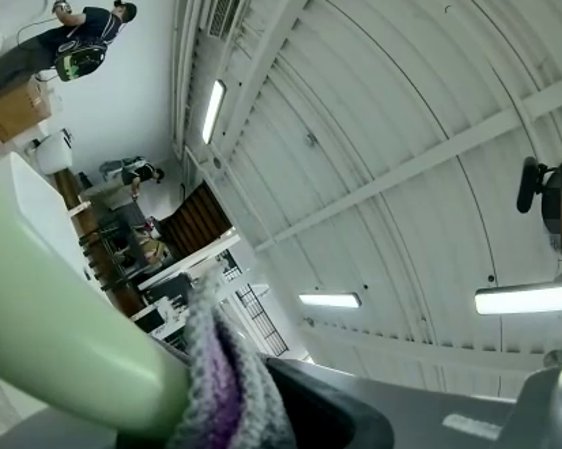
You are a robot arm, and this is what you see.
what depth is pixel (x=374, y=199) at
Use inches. It's 75.8 inches away.
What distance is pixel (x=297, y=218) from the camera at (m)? Roughly 2.913 meters from the viewpoint.
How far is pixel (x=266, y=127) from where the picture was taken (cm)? Roughly 253.7 centimeters from the viewpoint.
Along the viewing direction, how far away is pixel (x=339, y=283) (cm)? Looks like 282.8 centimeters.
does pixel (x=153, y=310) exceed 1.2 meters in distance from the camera Yes.
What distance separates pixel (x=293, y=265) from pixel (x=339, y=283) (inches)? 37.2 inches
